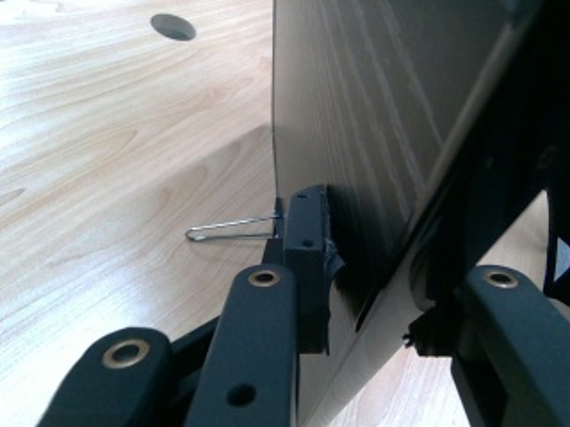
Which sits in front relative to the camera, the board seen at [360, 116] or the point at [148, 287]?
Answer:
the board seen at [360, 116]
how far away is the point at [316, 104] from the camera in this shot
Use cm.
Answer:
16.1 cm
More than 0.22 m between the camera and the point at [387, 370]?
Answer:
yes
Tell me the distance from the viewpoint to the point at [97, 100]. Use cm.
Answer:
34.3 cm
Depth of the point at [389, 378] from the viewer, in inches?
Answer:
11.2 in
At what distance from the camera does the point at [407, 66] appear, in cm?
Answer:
6.2 cm
